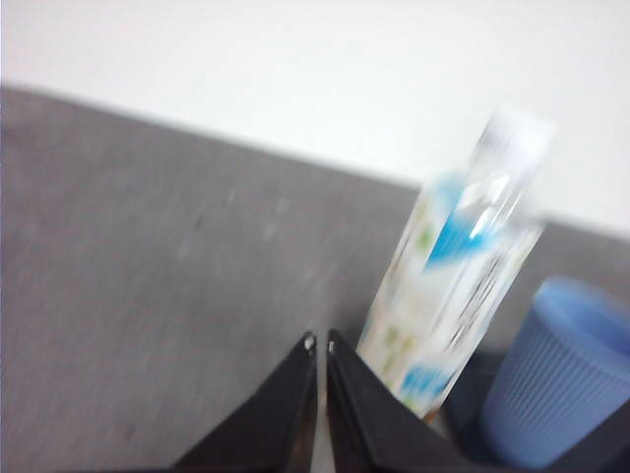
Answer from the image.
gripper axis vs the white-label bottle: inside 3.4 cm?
No.

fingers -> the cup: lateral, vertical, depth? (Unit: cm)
14.9 cm to the right, 11.9 cm down and 12.9 cm forward.

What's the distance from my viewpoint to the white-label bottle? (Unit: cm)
22.1 cm.

